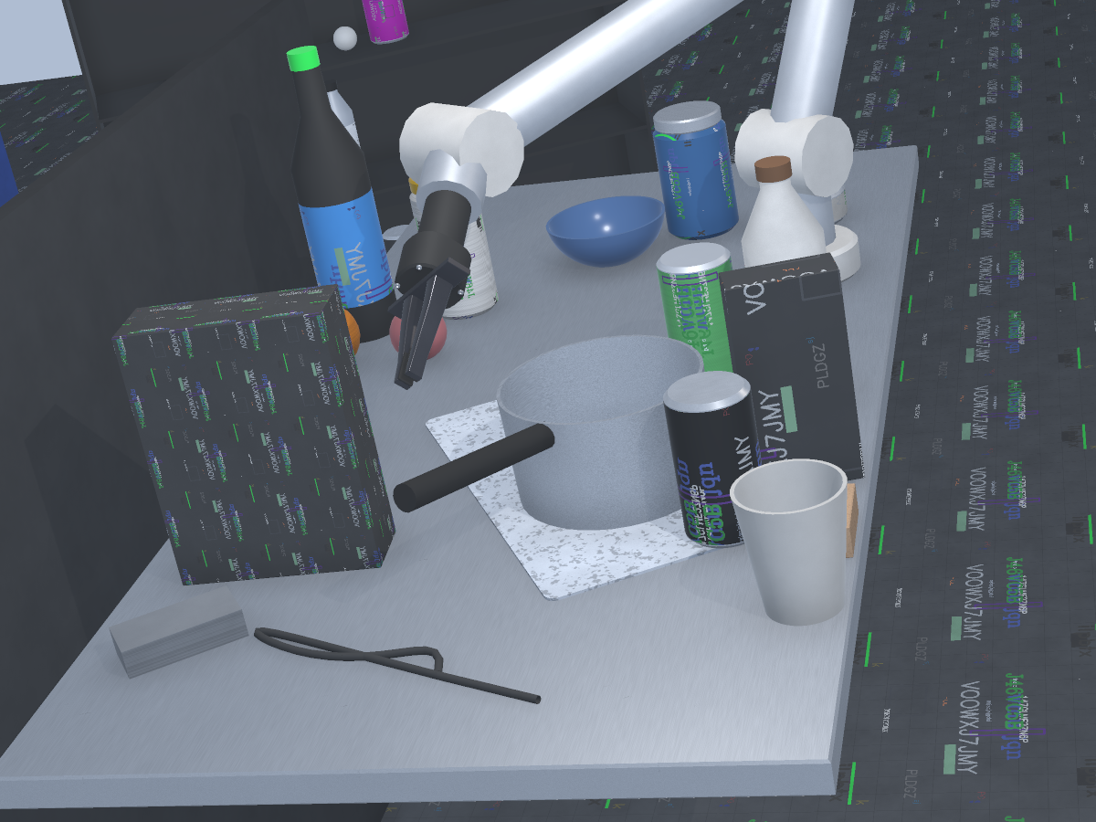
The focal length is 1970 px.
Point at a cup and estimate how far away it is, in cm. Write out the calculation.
Pixel: (795, 540)
Edges: (788, 459), (788, 625)
Size in the image = 625 - 459 = 166 px
True size ≈ 11.7 cm
Distance from the camera = focal length × true size / size in the image = 1970 × 11.7 / 166 = 138.8 cm
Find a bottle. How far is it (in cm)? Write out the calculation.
Pixel: (338, 204)
Edges: (300, 48), (369, 341)
Size in the image = √((369 - 300)² + (341 - 48)²) = 301 px
True size ≈ 30.6 cm
Distance from the camera = focal length × true size / size in the image = 1970 × 30.6 / 301 = 200.3 cm
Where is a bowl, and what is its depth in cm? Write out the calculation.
Pixel: (607, 223)
Edges: (553, 241), (662, 223)
Size in the image = √((662 - 553)² + (241 - 223)²) = 110 px
True size ≈ 11.7 cm
Distance from the camera = focal length × true size / size in the image = 1970 × 11.7 / 110 = 209.5 cm
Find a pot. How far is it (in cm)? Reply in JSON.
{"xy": [581, 456], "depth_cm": 153.0}
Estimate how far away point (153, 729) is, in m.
1.407
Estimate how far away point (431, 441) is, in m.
1.774
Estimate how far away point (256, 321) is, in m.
1.490
